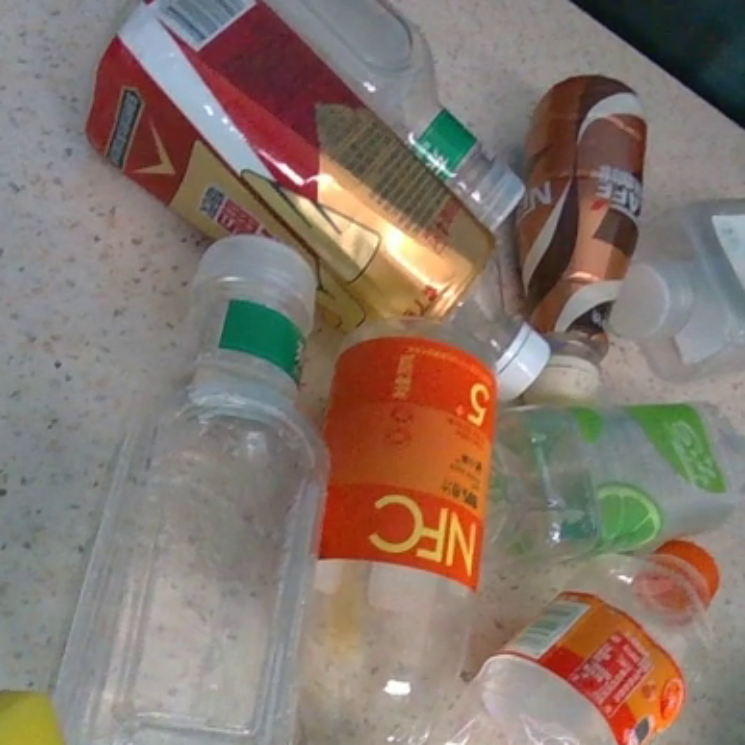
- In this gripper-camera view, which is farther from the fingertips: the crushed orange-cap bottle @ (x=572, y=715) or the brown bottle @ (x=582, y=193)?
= brown bottle
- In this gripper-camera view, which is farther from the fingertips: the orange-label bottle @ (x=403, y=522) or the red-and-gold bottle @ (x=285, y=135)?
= red-and-gold bottle
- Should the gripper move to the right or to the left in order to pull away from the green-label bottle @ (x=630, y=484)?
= left
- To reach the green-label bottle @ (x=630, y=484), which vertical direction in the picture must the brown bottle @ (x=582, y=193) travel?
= down
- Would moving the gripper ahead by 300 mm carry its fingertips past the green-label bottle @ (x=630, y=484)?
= yes
